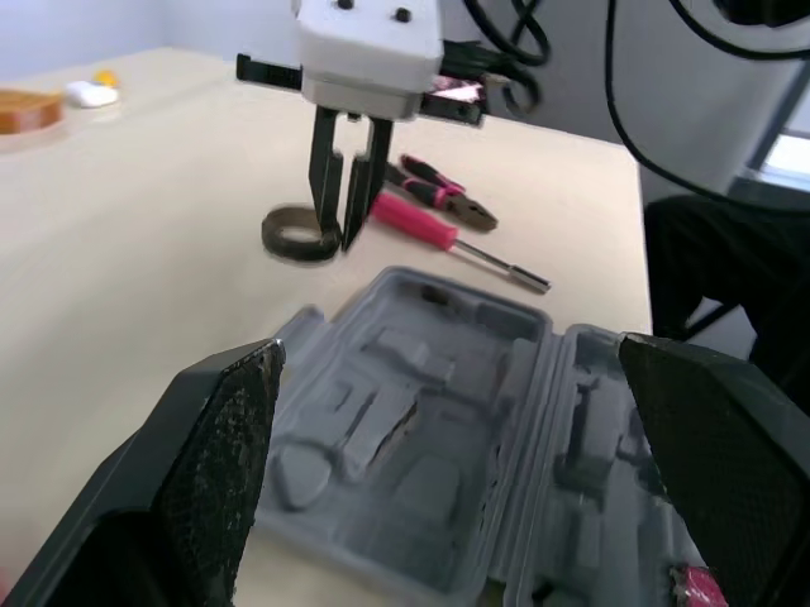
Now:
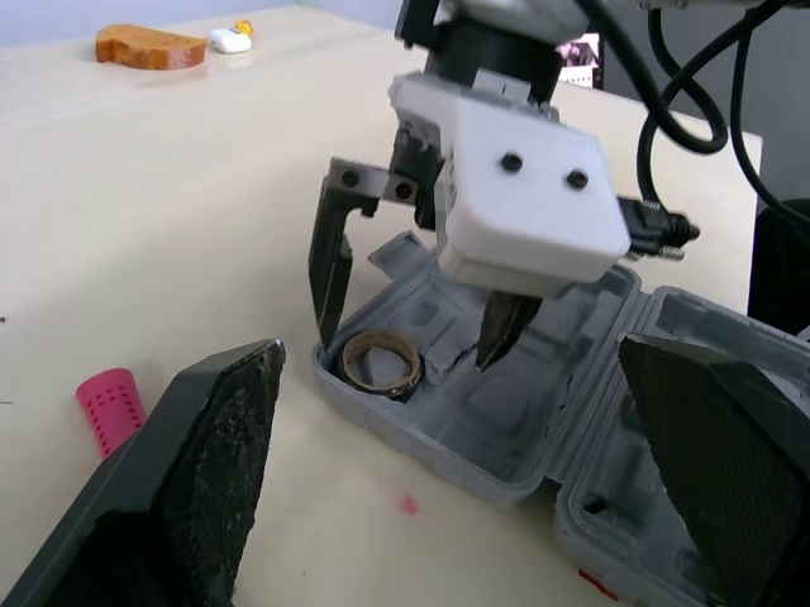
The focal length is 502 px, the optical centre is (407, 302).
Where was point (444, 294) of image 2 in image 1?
[357, 368]
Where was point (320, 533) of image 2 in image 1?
out of view
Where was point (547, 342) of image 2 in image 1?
[468, 404]
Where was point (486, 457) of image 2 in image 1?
[423, 560]
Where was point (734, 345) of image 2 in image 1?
hidden
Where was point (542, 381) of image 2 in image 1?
[470, 453]
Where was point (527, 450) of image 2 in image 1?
[465, 542]
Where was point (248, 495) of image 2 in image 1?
on the gripper
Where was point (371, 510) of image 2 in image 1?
out of view
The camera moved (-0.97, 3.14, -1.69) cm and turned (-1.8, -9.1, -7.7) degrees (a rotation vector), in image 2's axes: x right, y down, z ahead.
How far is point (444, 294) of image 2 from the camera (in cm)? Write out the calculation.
In image 1: (357, 368)
Lens distortion: small
Corrected for the turn = (357, 368) rotated by (1.8, 9.1, 7.7) degrees = (429, 350)
Disparity in y = 350 − 294 = 56 px
Pixels from centre = 350 − 302 = 48 px
Depth = (focal length × move down − pixels from centre × move ahead) ÷ disparity = (502 × 3.14 − 48 × (-1.69)) ÷ 56 = (1576.28 − (-81.12)) ÷ 56 = 1657.4 ÷ 56 = 29.6 cm
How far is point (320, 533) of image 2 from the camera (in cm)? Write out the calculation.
In image 1: out of view, so can't triangulate
Depth by eye ≈ 18.8 cm
